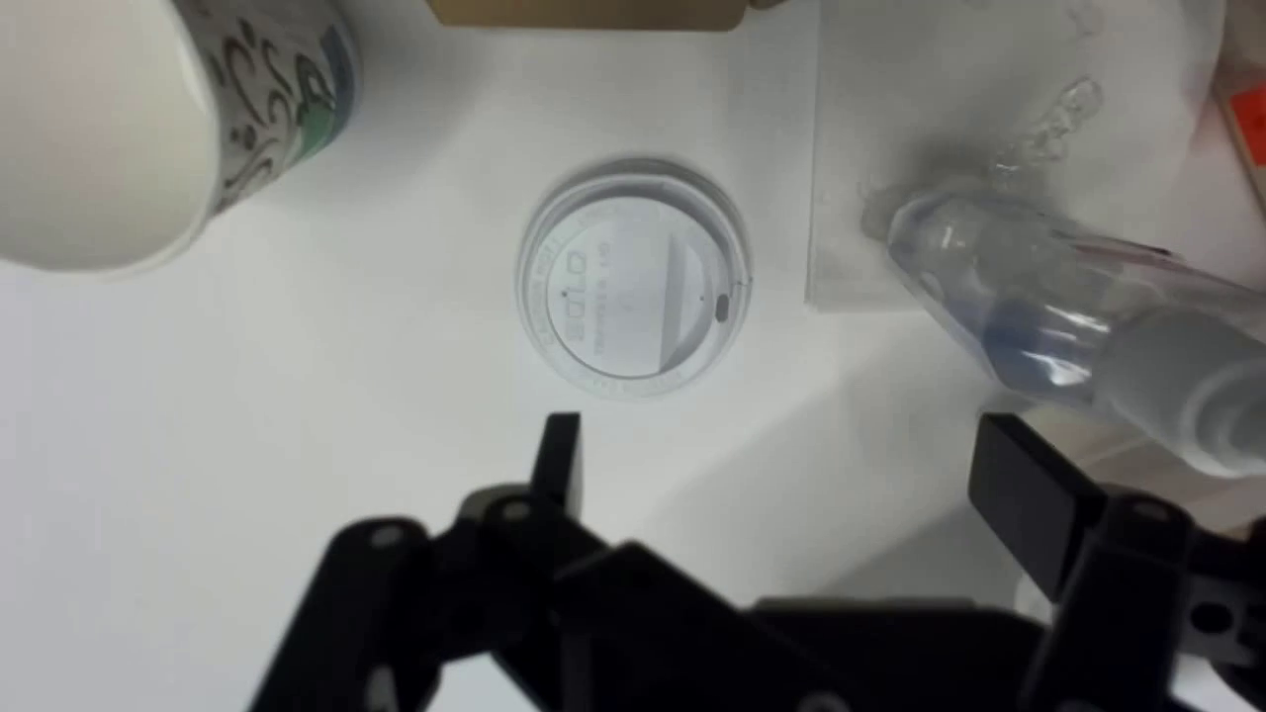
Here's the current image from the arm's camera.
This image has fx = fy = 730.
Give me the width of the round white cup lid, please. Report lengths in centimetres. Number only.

8.9

